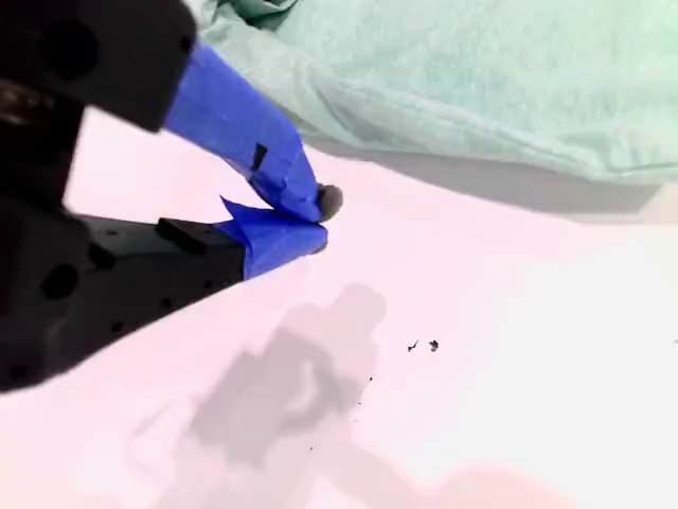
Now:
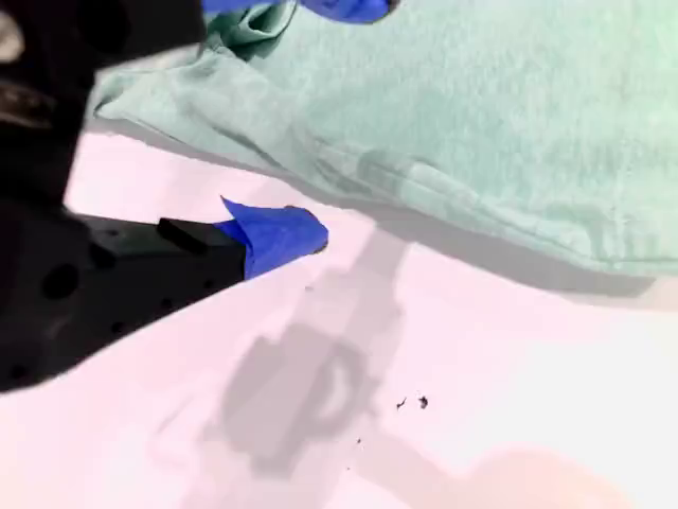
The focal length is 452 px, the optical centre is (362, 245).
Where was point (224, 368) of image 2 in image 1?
[230, 322]
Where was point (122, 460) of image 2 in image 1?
[119, 407]
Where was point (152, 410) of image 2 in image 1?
[153, 360]
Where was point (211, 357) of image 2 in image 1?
[217, 312]
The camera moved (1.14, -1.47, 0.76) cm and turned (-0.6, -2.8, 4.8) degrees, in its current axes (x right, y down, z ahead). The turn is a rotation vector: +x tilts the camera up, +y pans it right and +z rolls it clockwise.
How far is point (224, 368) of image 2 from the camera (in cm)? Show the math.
In image 1: (230, 322)
Lens distortion: too large to triangulate
Depth by eye: about 16.2 cm
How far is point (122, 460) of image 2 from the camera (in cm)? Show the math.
In image 1: (119, 407)
Lens distortion: too large to triangulate
Depth by eye: about 17.1 cm
